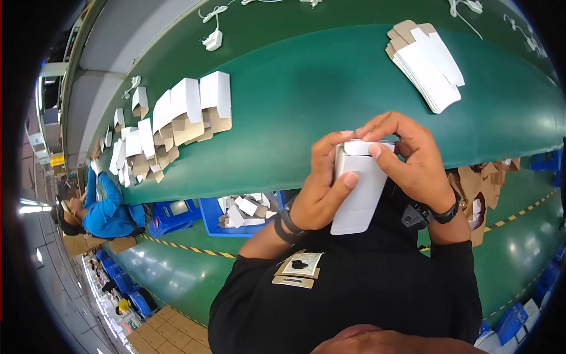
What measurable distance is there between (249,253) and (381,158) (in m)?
0.315

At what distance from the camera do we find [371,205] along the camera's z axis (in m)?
0.244

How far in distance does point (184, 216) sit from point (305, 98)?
1.395 metres

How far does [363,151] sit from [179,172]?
0.531 meters

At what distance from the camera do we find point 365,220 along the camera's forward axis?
10.35 inches

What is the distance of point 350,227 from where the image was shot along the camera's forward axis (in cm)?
26.7

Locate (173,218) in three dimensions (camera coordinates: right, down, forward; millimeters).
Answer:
(-997, 325, 1148)

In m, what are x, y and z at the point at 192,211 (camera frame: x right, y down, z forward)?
(-0.885, 0.280, 1.298)

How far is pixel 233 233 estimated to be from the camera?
1025 millimetres

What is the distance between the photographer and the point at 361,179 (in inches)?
8.30

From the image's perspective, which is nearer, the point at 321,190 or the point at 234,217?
the point at 321,190

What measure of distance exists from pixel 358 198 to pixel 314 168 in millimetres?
72

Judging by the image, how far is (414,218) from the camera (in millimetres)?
214

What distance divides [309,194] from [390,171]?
10.6 cm

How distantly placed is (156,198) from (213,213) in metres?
0.557

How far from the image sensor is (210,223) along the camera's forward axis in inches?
40.09

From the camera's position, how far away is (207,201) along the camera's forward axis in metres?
1.026

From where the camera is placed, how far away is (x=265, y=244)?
0.343 m

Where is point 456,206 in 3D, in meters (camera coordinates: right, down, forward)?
(0.223, 0.041, 0.183)
